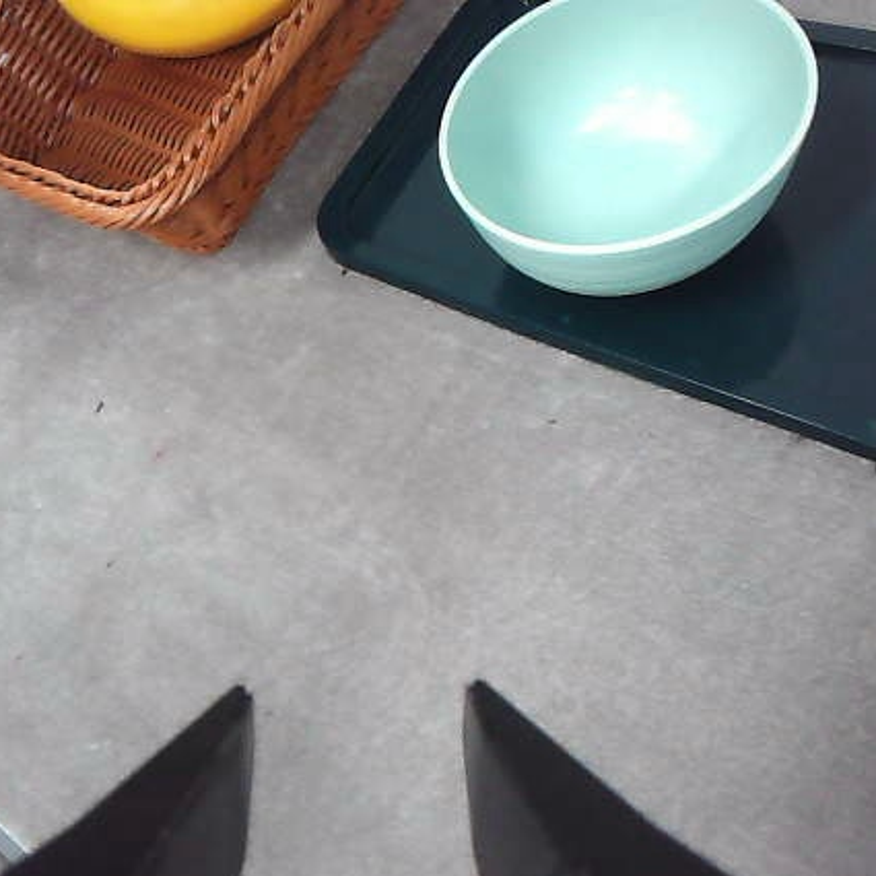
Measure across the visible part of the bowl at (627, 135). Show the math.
True size ≈ 11.4 cm
Opposite edges: (438, 148), (800, 148)
Size in the image = 800 − 438 = 362 px
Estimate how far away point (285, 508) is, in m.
0.355
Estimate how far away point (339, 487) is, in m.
0.351
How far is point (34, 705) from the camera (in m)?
0.356
